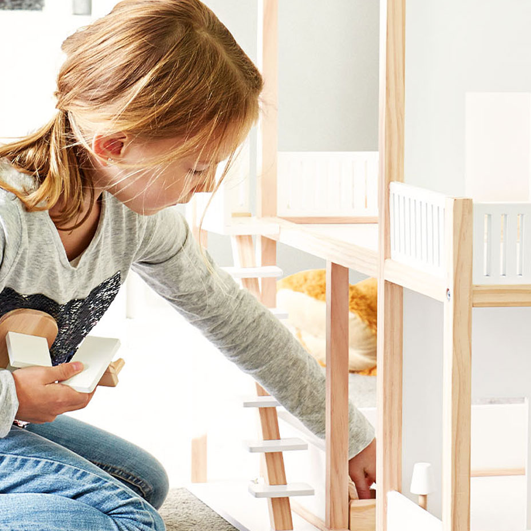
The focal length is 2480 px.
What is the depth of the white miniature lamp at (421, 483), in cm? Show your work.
Opposite edges: (427, 462), (420, 507)
Actual size ≈ 4.2 cm
Size in pixels = √((427 − 420)² + (507 − 462)²) = 46 px
Distance = focal length × actual size ÷ size in pixels = 2480 × 4.2 ÷ 46 = 226.4 cm
